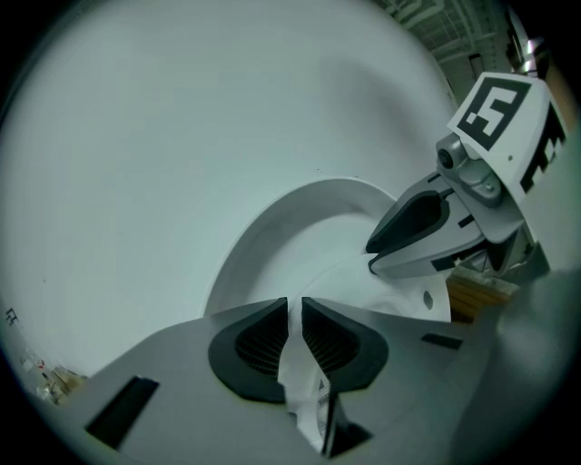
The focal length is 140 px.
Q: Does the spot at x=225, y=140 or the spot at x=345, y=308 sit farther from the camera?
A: The spot at x=225, y=140
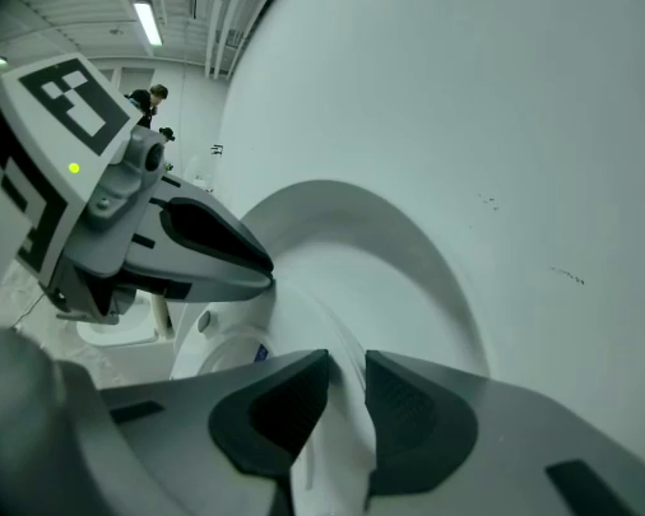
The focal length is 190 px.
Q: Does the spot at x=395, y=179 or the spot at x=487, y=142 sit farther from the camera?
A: The spot at x=395, y=179
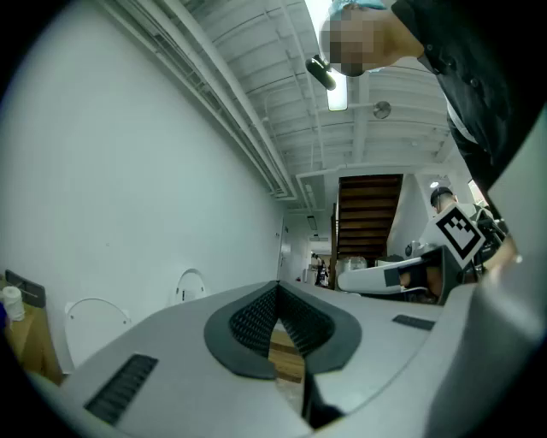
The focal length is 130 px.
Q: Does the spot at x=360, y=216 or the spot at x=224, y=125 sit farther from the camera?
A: The spot at x=360, y=216
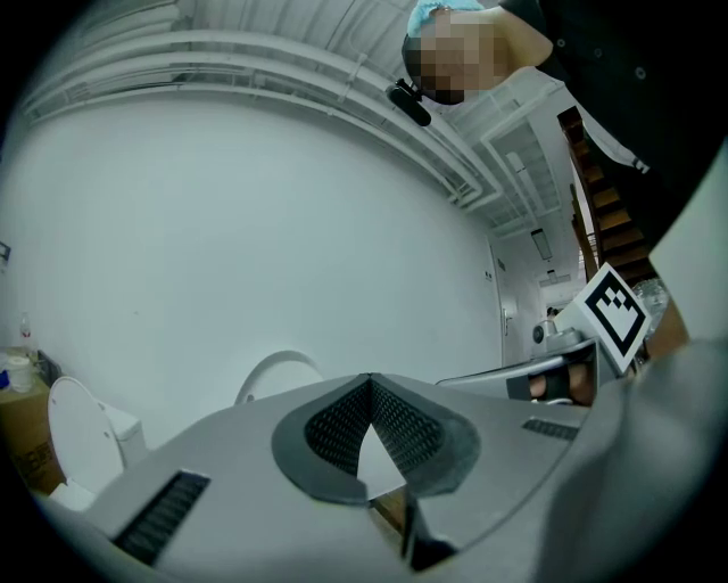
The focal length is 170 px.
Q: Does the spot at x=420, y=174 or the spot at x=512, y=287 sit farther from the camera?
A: The spot at x=512, y=287
